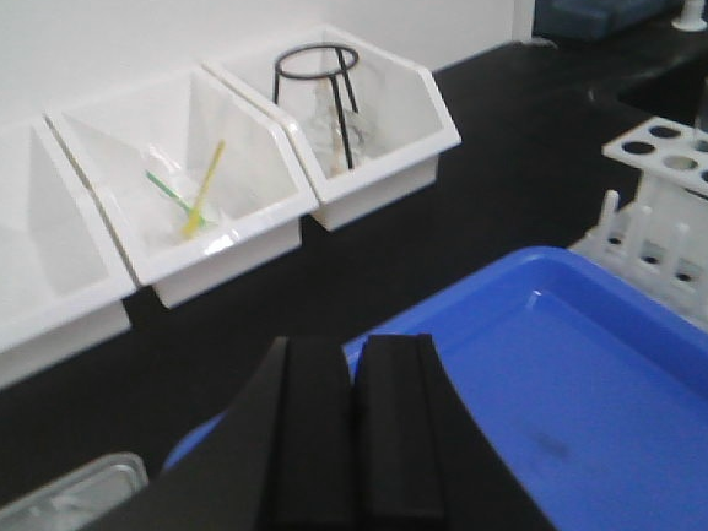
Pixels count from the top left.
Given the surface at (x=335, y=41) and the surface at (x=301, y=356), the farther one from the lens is the surface at (x=335, y=41).
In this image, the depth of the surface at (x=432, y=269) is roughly 51.4cm.
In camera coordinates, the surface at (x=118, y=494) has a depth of 38.4cm.
